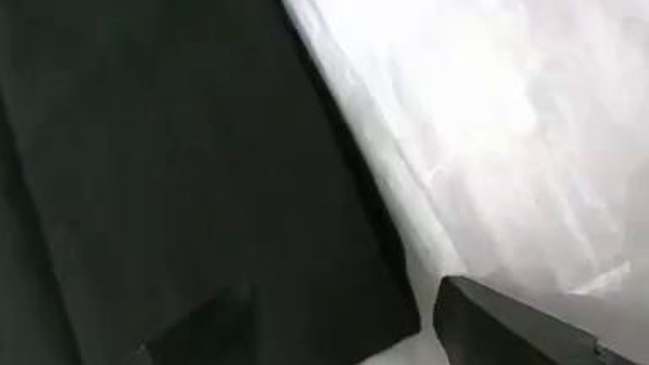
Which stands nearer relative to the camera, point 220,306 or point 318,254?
point 220,306

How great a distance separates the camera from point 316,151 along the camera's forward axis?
129 mm

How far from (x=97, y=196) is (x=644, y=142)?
144 mm

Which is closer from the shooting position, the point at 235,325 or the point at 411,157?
the point at 235,325

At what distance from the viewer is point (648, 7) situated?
3.91 inches

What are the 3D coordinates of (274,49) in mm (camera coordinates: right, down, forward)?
(-13, -33, 137)

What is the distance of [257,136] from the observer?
138mm

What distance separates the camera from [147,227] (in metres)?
0.155

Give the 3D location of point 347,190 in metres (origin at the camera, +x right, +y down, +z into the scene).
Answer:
(0.005, 0.002, 0.124)

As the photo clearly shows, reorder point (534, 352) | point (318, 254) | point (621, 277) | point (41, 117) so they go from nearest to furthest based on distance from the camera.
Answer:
1. point (534, 352)
2. point (621, 277)
3. point (318, 254)
4. point (41, 117)

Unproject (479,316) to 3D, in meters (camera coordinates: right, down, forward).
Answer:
(0.025, 0.022, 0.088)

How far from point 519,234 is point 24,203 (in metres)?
0.163

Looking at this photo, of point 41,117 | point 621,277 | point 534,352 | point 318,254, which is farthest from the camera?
point 41,117

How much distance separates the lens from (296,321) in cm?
12.7

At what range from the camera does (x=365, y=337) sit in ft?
0.390

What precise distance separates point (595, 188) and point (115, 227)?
0.128 meters

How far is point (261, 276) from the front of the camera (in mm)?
134

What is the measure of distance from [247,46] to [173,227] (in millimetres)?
53

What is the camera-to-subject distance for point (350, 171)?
125 mm

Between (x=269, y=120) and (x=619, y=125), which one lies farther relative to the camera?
(x=269, y=120)

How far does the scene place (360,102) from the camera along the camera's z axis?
0.126 meters

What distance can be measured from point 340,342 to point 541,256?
0.154 feet

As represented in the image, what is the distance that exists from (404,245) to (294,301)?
0.030 m
